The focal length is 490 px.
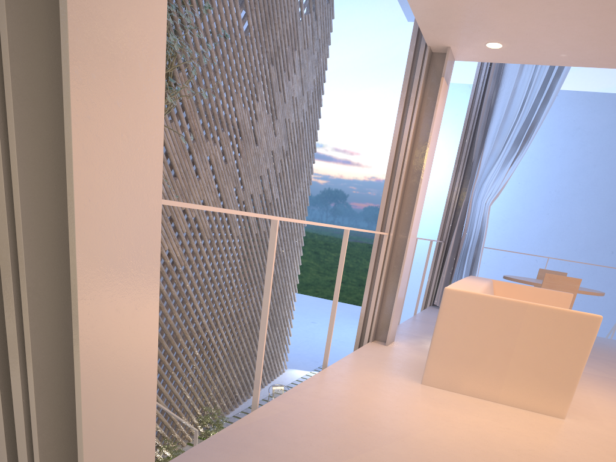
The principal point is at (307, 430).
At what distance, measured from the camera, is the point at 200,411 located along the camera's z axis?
4.28 meters

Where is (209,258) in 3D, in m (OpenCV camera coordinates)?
(-0.78, -1.36, 3.93)

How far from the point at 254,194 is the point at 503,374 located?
3.38 m

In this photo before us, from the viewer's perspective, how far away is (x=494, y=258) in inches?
365

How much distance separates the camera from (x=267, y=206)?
467 cm

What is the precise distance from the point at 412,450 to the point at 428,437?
12 cm

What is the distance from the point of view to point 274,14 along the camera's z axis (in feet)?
12.7

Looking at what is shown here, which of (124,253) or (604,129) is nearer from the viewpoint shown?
(124,253)

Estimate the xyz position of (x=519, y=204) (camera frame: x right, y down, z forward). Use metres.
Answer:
(3.78, -4.03, 8.84)

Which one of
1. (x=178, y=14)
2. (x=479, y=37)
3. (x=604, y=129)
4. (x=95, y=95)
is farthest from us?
(x=604, y=129)

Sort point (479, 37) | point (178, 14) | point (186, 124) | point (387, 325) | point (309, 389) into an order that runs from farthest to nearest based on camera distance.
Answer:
point (186, 124) > point (178, 14) > point (387, 325) > point (479, 37) > point (309, 389)

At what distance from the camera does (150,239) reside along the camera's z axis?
65cm

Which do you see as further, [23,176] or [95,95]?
[23,176]

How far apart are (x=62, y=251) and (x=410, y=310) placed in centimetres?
1005

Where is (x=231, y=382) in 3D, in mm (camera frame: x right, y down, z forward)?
(-743, -460, 4836)

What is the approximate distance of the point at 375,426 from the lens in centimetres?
136

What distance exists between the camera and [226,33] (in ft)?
10.7

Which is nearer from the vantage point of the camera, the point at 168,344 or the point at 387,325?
the point at 387,325

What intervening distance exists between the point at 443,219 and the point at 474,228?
0.81 feet

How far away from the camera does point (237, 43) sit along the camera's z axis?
345cm

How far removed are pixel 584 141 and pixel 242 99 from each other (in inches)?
282

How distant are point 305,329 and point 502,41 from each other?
7.57 meters

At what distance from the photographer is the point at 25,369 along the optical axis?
2.12 feet
